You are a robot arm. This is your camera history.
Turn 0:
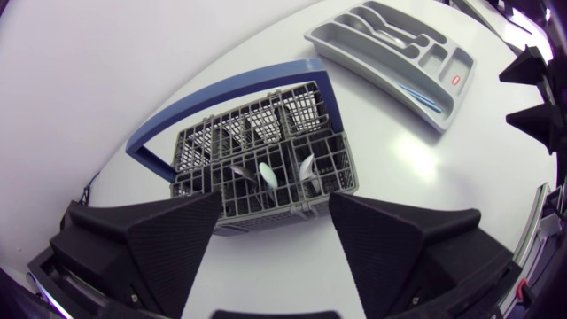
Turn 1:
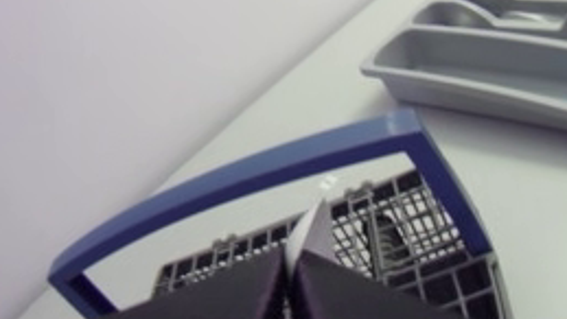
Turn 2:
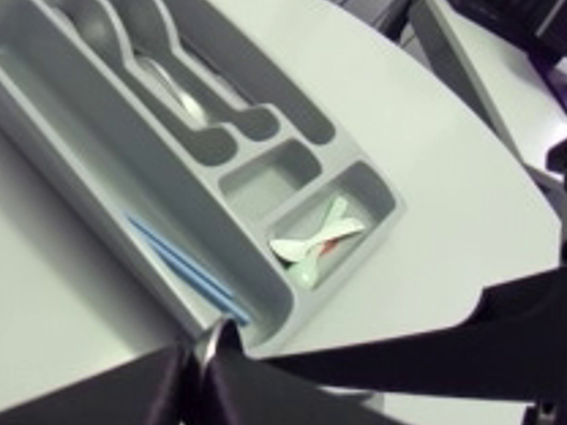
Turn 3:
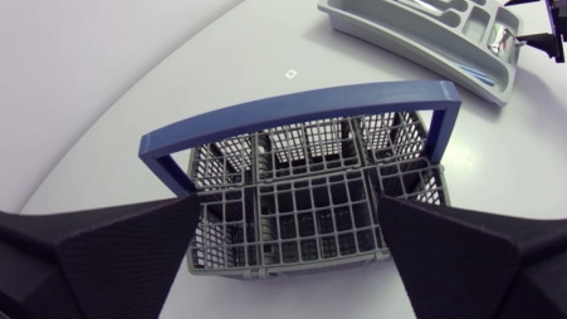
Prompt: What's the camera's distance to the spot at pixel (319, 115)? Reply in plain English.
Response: Its depth is about 14.7 centimeters.

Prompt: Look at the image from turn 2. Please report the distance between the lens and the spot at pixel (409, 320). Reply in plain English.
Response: 53.3 centimeters from the camera.

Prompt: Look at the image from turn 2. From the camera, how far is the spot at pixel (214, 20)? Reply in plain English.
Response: Around 60.7 centimeters.

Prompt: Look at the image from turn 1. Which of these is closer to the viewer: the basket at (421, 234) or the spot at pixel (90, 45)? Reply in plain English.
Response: The basket at (421, 234) is nearer the lens.

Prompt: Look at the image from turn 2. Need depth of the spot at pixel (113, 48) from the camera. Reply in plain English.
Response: 51.3 centimeters from the camera.

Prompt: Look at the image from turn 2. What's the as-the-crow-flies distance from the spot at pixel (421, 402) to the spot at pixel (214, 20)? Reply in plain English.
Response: About 41.4 centimeters, straight-line.

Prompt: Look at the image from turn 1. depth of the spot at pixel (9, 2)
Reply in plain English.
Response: That's 53.6 centimeters.

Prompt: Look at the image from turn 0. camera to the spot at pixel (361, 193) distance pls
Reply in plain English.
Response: The depth is 27.5 centimeters.

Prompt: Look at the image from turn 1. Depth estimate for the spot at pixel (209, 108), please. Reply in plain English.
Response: Somewhere near 73.7 centimeters.

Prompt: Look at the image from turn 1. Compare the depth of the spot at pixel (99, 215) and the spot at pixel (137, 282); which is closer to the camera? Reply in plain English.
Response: The closer one is the spot at pixel (137, 282).

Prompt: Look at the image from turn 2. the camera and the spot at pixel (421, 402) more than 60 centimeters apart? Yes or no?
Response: No.

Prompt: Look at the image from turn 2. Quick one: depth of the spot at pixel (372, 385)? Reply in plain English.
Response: 12.9 centimeters, roughly.

